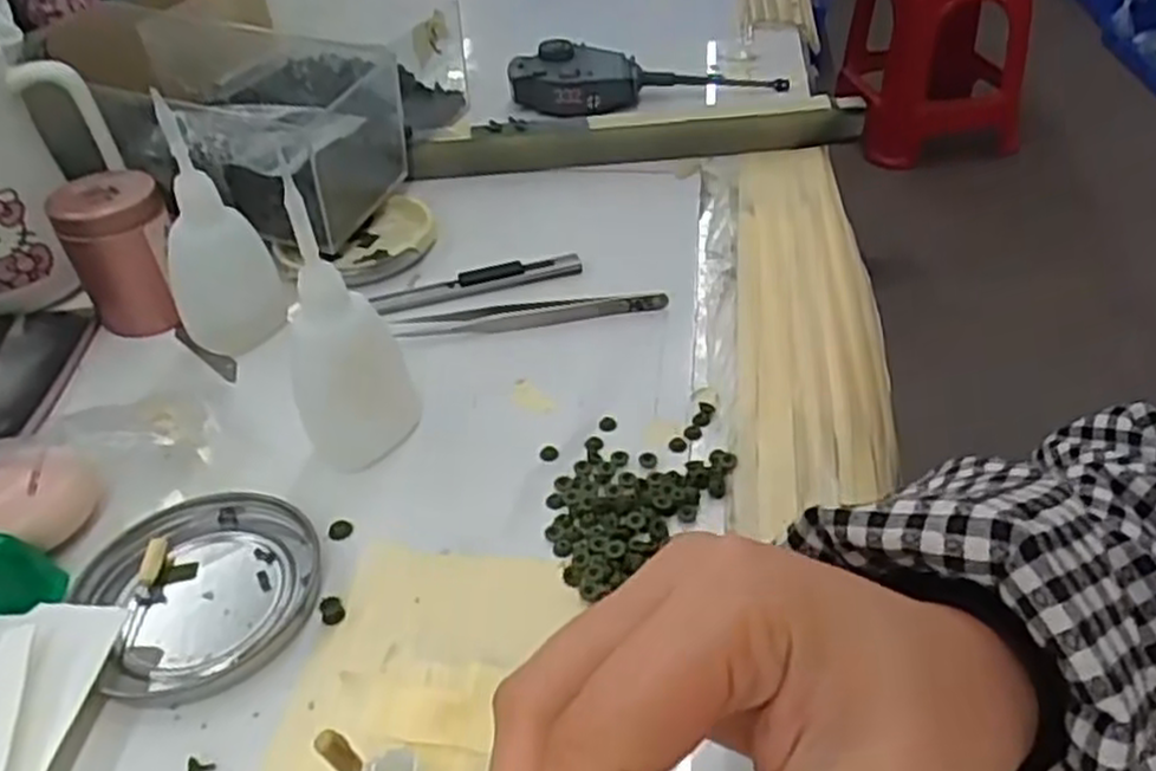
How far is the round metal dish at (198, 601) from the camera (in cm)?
30.1
